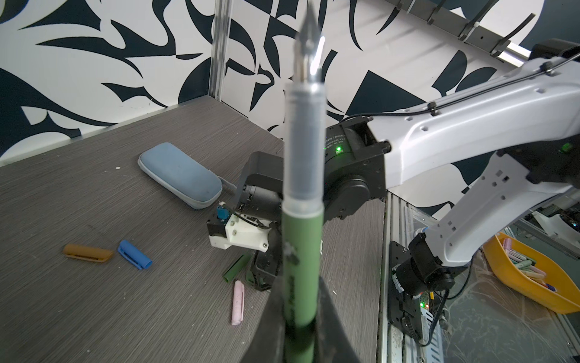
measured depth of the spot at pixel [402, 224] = 24.5 in
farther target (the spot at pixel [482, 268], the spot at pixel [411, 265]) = The spot at pixel [482, 268]
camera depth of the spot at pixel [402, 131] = 7.5 in
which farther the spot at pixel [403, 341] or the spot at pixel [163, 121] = The spot at pixel [163, 121]
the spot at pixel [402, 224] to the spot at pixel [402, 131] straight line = 20.5 in
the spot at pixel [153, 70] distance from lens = 21.3 in
